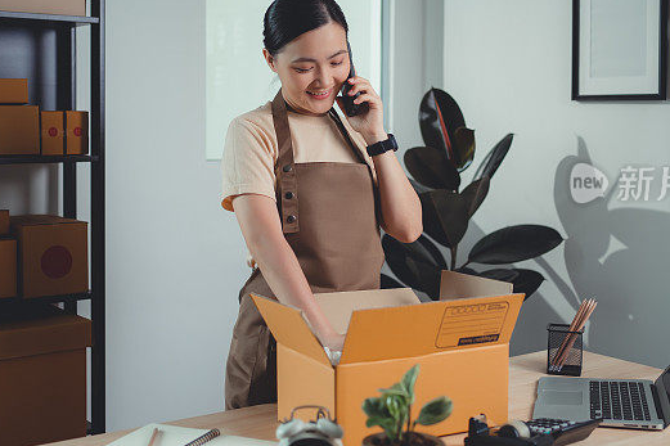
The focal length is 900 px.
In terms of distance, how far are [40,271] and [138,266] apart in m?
0.62

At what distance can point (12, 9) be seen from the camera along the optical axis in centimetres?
277

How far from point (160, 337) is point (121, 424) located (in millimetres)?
356

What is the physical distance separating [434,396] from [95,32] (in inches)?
73.4

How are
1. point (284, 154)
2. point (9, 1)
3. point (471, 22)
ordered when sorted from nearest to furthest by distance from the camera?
1. point (284, 154)
2. point (9, 1)
3. point (471, 22)

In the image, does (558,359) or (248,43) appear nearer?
(558,359)

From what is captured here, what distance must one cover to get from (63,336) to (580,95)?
6.74ft

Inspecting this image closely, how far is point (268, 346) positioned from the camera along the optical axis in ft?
6.69

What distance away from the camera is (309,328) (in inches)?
60.4

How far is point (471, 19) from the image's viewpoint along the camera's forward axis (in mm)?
3890

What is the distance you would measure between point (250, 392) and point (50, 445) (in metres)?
0.49

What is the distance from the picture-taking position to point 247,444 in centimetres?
166

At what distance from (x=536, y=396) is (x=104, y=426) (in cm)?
164

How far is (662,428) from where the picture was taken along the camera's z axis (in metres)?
1.77

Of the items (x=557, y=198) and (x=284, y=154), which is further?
(x=557, y=198)

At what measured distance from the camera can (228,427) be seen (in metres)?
1.78

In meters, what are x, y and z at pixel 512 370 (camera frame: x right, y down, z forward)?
(0.44, 0.37, 2.26)

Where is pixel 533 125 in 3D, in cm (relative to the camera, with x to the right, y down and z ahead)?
(80, -40, 361)

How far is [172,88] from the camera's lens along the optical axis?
11.4ft

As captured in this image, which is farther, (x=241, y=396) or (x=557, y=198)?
(x=557, y=198)

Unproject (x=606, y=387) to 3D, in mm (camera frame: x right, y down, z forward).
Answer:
(616, 373, 2046)

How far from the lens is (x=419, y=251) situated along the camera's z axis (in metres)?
3.39

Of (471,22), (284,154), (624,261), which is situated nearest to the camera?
(284,154)
